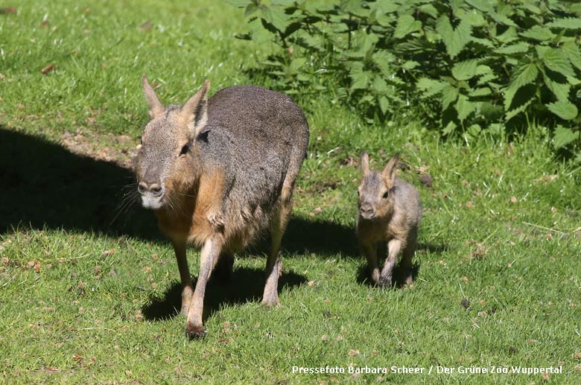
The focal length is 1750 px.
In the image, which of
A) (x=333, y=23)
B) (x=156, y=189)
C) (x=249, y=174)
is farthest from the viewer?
(x=333, y=23)

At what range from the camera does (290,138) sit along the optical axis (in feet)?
42.8

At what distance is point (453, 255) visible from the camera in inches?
564

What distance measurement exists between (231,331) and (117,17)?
13087 mm

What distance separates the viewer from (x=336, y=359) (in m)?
10.6

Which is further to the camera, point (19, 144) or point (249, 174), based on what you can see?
point (19, 144)

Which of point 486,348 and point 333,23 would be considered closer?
point 486,348

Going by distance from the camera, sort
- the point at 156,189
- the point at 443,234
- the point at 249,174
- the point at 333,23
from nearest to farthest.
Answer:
the point at 156,189 < the point at 249,174 < the point at 443,234 < the point at 333,23

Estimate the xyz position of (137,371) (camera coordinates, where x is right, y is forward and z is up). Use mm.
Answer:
(-879, 10047, -1031)

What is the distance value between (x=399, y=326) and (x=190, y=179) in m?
2.01

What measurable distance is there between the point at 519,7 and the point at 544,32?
671mm

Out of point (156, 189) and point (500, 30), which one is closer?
point (156, 189)

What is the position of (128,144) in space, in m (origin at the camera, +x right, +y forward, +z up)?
(-1.56, 16.89, 0.47)

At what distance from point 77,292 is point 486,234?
441cm

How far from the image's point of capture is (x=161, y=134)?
406 inches

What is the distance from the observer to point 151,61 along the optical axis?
63.9 feet

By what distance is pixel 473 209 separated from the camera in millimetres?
16000

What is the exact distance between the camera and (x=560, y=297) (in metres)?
13.0

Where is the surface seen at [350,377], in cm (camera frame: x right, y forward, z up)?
(35, 1026, -108)

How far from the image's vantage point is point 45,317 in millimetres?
11148

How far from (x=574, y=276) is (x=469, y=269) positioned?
0.82 m

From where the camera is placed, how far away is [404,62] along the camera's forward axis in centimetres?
1795

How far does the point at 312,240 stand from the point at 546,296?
8.71ft
